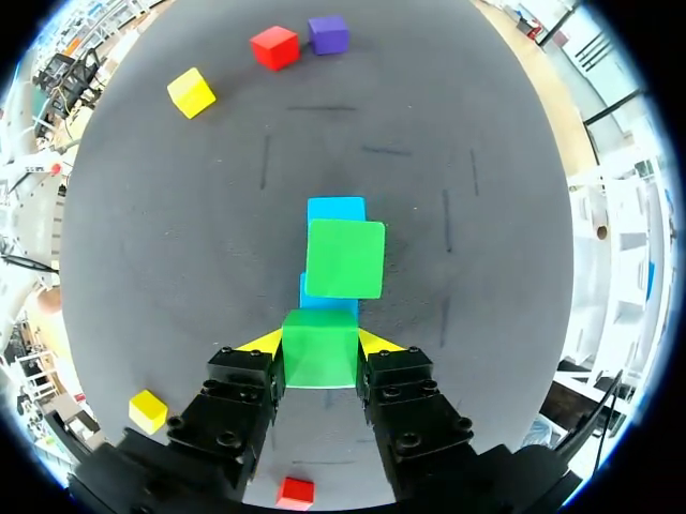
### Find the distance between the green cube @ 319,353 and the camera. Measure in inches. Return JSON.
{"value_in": 3.2}

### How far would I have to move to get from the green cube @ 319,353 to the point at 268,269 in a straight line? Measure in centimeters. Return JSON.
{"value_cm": 7.7}

